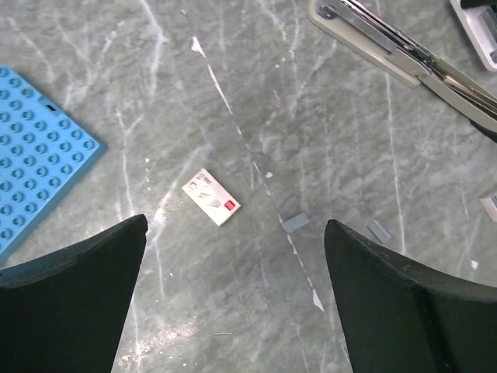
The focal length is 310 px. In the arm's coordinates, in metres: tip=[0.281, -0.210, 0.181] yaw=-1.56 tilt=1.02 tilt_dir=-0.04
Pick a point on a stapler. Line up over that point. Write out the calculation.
Stapler: at (345, 19)
Where the gripper would land: (228, 227)
Offset right in the image ≈ 0.125 m
Offset up in the image ≈ 0.231 m
Image right, in the arm's axes = (cos(yaw), sin(yaw)) = (cos(-1.56), sin(-1.56)) = (0.011, -1.000)
Image up, in the arm's axes = (-sin(yaw), cos(yaw)) = (1.000, 0.011)
Move = offset right · image right + offset up · image up = 0.125 · (0.011, -1.000) + 0.231 · (1.000, 0.011) = (0.232, -0.122) m
Goal = tip + move = (0.281, -0.210) + (0.232, -0.122) = (0.513, -0.332) m
Distance to move = √(0.232² + (-0.122)²) = 0.262 m
Lined up before moving (within 0.02 m)? 0.262 ≥ 0.02, so no
